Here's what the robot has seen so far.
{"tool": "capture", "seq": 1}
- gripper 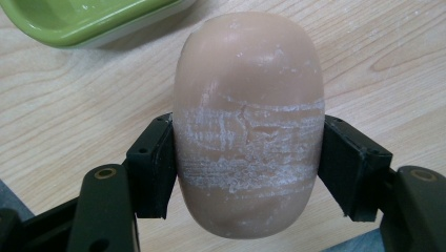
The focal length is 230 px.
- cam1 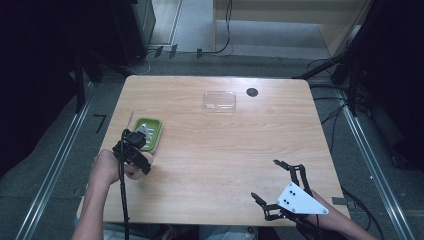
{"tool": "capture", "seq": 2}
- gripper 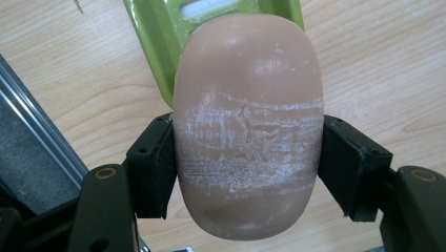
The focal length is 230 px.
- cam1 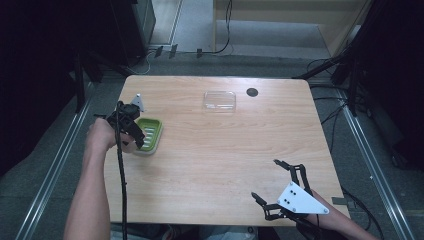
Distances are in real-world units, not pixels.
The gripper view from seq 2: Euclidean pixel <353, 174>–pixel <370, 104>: 5.5 inches
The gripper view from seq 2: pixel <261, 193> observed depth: 2.9 inches
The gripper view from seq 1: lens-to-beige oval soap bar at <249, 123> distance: 2.6 inches
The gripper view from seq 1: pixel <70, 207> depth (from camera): 2.5 inches
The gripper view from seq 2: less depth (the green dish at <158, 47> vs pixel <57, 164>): the green dish at <158, 47>
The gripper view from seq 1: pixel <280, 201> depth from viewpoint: 3.0 inches
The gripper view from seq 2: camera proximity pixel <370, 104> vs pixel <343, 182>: pixel <343, 182>
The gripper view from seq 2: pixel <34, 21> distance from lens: 6.2 inches
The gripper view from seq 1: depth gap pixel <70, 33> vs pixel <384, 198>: 1.4 inches
